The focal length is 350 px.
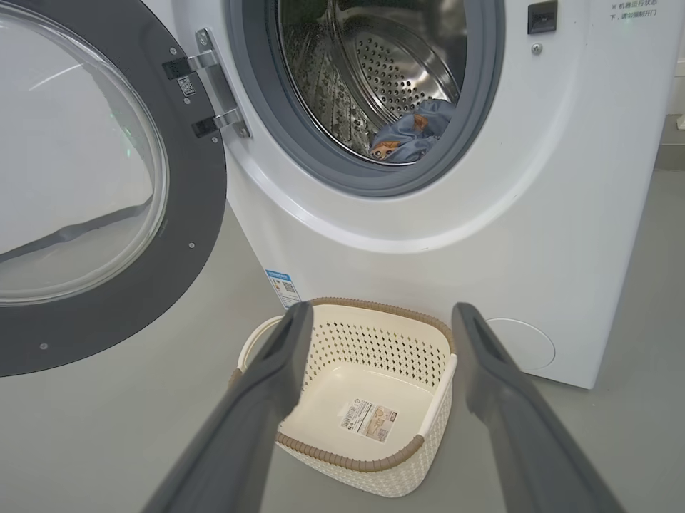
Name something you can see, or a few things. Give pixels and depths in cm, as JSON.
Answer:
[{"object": "perforated steel drum", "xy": [400, 63], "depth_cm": 66.2}, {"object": "large round glossy black door", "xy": [193, 234], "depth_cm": 50.7}]

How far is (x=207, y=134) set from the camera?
18.84 inches

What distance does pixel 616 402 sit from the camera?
427mm

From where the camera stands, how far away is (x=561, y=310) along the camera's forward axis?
386 mm

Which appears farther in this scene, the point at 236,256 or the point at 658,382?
the point at 236,256

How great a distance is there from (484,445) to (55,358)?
550 mm

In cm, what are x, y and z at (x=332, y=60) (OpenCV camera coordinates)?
(-1.8, -38.2, 67.9)

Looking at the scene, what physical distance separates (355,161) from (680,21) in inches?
14.51

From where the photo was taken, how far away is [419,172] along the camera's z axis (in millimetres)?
400

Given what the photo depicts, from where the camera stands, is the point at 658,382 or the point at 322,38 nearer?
the point at 658,382

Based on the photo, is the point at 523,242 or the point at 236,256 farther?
the point at 236,256

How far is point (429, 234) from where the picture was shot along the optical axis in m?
0.445

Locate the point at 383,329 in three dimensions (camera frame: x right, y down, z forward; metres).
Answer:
(0.063, 0.112, 0.533)

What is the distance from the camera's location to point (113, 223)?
1.440ft

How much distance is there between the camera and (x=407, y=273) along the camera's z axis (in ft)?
1.611

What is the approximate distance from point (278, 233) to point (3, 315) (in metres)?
0.351

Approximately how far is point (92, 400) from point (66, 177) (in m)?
0.536

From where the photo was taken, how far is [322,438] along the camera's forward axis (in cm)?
50.7
